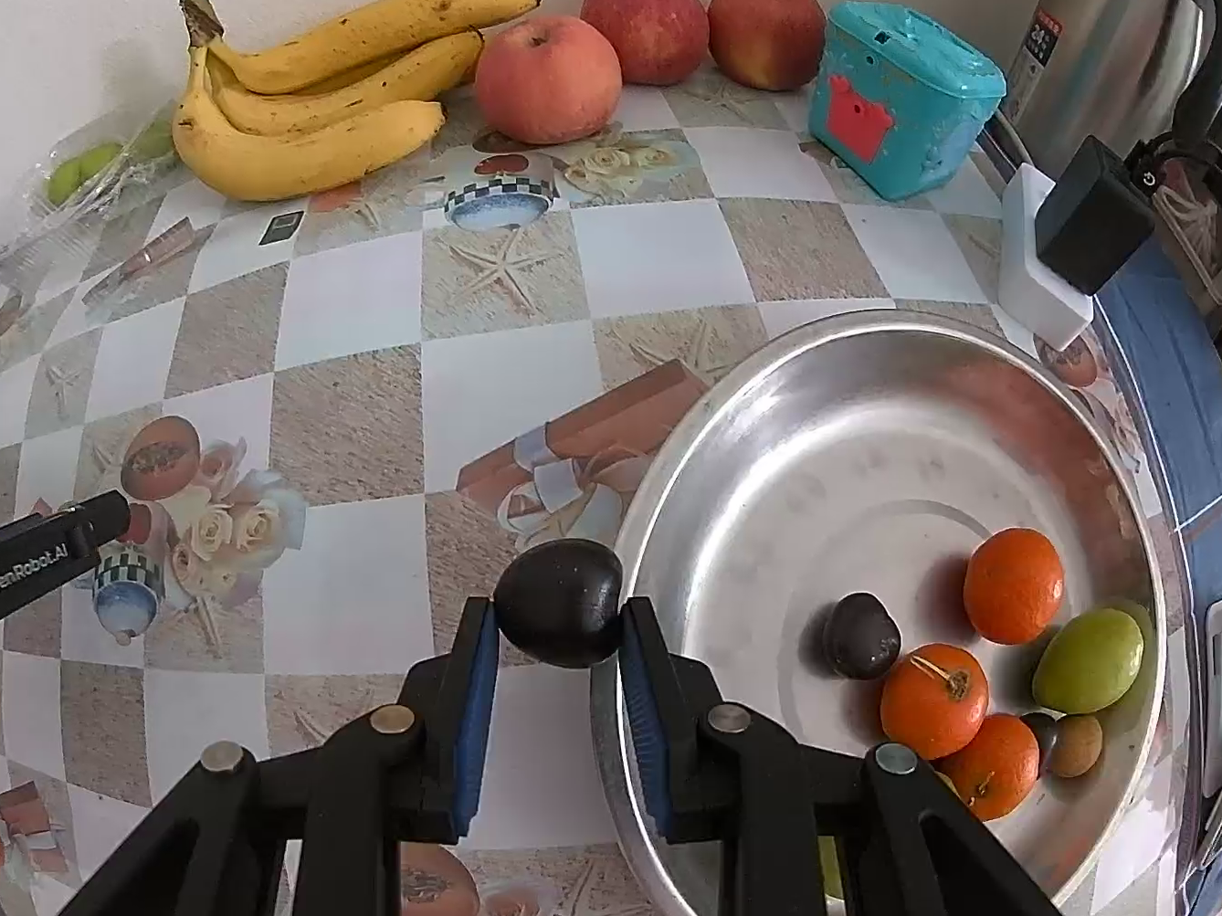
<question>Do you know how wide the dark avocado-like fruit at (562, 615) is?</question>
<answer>2.6 centimeters</answer>
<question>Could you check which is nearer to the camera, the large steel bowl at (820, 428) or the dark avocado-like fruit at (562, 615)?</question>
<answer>The dark avocado-like fruit</answer>
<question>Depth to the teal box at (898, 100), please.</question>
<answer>17.6 centimeters</answer>
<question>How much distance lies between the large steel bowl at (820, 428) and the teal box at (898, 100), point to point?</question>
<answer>16.6 centimeters</answer>
